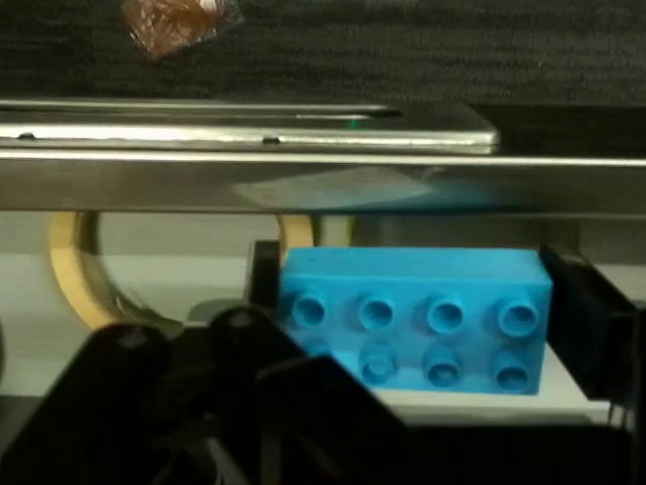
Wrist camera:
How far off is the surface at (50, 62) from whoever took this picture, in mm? Close to 1079 millimetres.
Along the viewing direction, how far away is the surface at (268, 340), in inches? The surface at (268, 340) sits about 4.4 inches away.
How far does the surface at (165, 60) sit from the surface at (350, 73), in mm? It's about 316 millimetres.
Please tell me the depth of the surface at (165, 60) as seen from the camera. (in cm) That's 108.4 centimetres.
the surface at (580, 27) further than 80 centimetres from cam yep
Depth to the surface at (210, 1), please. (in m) 1.038 metres or so.
